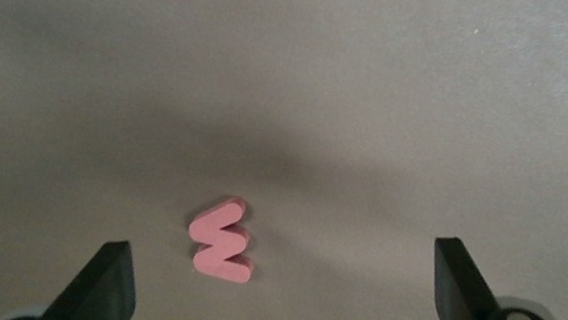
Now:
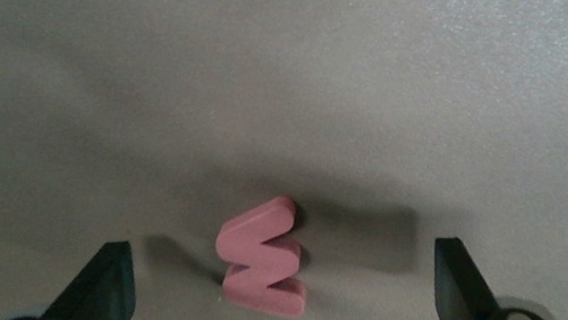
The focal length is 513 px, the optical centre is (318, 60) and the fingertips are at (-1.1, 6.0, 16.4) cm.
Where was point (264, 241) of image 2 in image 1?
[222, 227]
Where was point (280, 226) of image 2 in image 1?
[234, 217]
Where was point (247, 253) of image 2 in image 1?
[210, 236]
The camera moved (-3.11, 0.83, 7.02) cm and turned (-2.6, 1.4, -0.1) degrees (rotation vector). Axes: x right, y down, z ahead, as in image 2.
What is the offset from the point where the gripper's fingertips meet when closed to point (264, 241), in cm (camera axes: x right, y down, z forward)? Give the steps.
Match in image 1: (222, 227)
Lens distortion: small
Without the rotation = (222, 227) rotated by (2.6, -1.4, 0.1) degrees = (210, 202)
Shift in x = 210 - 264 = -54 px
Pixels from centre = 210 - 318 = -108 px
Depth = (focal length · move right - pixels from centre · move ahead) / shift = (513 · (-3.11) - (-108) · 7.02) / (-54) = (-1595.43 - (-758.16)) / (-54) = -837.27 / (-54) = 15.5 cm
Right of the camera = (x - centre x) · depth / focal length = (264 - 318) · 15.5 / 513 = -1.6 cm
Down from the camera = (y - centre y) · depth / focal length = (241 - 60) · 15.5 / 513 = 5.5 cm
From the fingertips = (right, down, depth) - fingertips = (-1.6, 5.5, 15.5) - (-1.1, 6.0, 16.4) = (-0.5, -0.5, -0.9) cm
Is that point where the fingertips would close? yes
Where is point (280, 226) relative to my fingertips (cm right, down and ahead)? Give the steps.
Match in image 1: (234, 217)
Lens distortion: small
Without the rotation = (234, 217) rotated by (2.6, -1.4, 0.1) degrees = (222, 192)
Shift in x = 222 - 280 = -58 px
Pixels from centre = 222 - 318 = -96 px
Depth = (focal length · move right - pixels from centre · move ahead) / shift = (513 · (-3.11) - (-96) · 7.02) / (-58) = (-1595.43 - (-673.92)) / (-58) = -921.51 / (-58) = 15.9 cm
Right of the camera = (x - centre x) · depth / focal length = (280 - 318) · 15.9 / 513 = -1.2 cm
Down from the camera = (y - centre y) · depth / focal length = (226 - 60) · 15.9 / 513 = 5.1 cm
From the fingertips = (right, down, depth) - fingertips = (-1.2, 5.1, 15.9) - (-1.1, 6.0, 16.4) = (-0.1, -0.9, -0.5) cm
Is that point where the fingertips would close? yes
